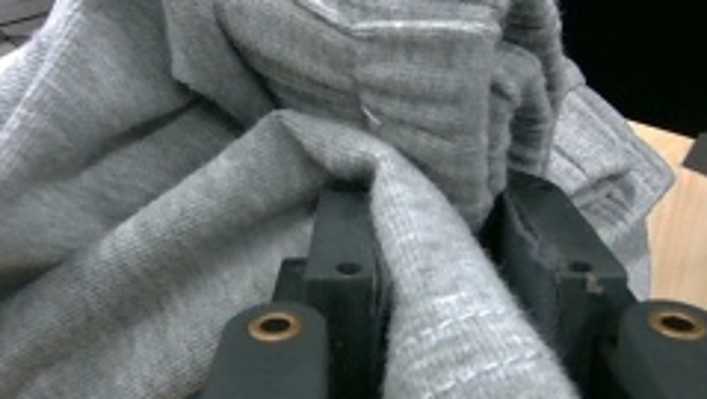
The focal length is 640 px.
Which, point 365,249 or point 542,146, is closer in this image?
point 365,249

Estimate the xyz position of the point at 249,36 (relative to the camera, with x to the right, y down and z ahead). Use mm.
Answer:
(-16, -26, 102)

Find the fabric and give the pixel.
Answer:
(247, 119)

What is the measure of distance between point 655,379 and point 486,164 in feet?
0.140

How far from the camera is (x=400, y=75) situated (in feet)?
0.299

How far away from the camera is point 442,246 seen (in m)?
0.083

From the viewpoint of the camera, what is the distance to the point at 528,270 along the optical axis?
8.9cm

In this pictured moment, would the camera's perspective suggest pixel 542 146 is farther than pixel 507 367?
Yes

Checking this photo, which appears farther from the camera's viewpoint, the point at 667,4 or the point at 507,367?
the point at 667,4

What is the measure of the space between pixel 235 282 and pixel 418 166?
0.136 feet

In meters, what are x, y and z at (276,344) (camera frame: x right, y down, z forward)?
(-0.008, 0.015, 0.068)

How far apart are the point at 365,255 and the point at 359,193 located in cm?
1.8

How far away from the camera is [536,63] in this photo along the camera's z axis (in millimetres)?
103

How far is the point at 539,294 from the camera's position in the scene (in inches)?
3.34

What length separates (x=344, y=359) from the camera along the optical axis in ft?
0.258

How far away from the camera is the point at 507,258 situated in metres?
0.097

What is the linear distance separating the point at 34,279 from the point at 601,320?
9.7cm

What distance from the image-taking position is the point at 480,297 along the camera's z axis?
0.252ft
